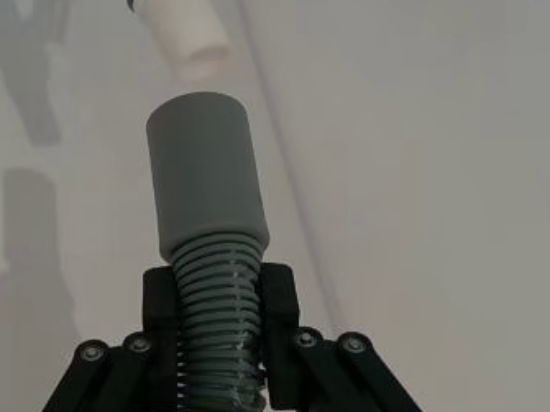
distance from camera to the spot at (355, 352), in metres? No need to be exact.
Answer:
~0.15 m
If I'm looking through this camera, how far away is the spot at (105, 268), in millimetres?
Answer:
~298 mm
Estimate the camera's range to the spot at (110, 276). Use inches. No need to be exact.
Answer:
~12 in
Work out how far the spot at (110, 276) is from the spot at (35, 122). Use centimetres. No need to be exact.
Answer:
~8 cm
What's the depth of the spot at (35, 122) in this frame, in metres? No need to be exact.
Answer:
~0.30 m
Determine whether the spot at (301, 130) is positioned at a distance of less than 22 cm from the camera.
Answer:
no
